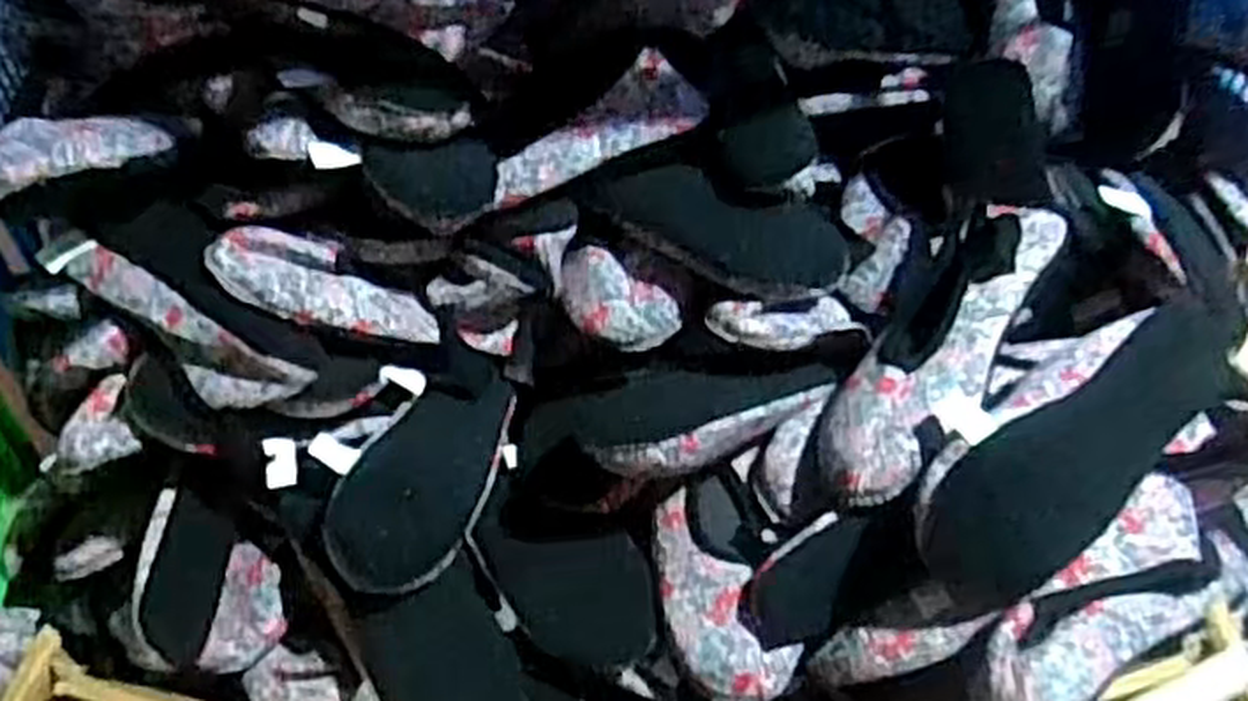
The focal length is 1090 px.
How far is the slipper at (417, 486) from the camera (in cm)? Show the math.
Edges: (497, 379), (373, 594)
True size across the view ≈ 17.6 cm
Size in the image = √((497 - 373)² + (594 - 379)²) = 248 px
Depth = focal length · true size / size in the image = 1090 · 17.6 / 248 = 77.4 cm
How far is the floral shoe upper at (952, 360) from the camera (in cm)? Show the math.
Edges: (1066, 221), (837, 496)
True size across the view ≈ 23.9 cm
Size in the image = √((1066 - 837)² + (496 - 221)²) = 358 px
Depth = focal length · true size / size in the image = 1090 · 23.9 / 358 = 72.8 cm
